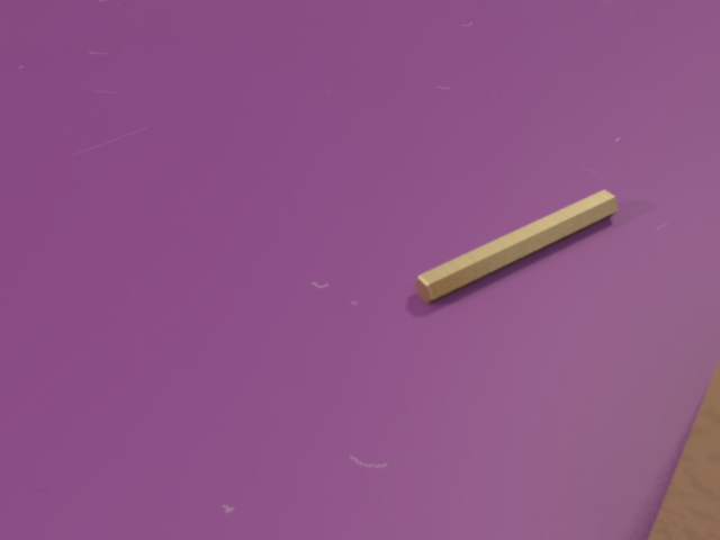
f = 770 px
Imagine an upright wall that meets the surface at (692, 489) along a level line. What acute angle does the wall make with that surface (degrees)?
0°.

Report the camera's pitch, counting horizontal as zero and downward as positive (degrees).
41°.

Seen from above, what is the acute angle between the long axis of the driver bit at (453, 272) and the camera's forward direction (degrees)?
60°.

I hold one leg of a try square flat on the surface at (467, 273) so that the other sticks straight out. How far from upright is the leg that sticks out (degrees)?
60°.

